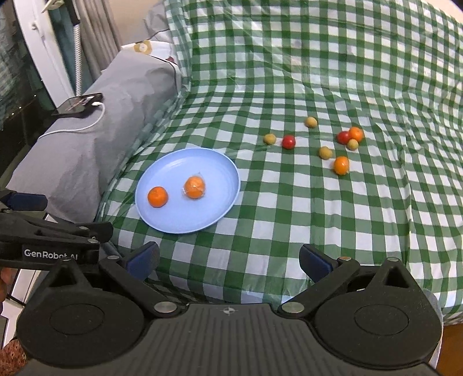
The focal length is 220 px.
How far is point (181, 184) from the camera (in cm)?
41.2
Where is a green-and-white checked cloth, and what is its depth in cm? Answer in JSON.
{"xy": [262, 65], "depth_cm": 59.0}
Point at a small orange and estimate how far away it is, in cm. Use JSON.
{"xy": [158, 196], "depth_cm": 37.2}
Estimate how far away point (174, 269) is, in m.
0.33
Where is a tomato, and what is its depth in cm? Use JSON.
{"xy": [288, 143], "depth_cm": 44.8}
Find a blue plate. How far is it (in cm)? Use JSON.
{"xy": [184, 214], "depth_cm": 37.2}
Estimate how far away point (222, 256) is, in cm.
32.7
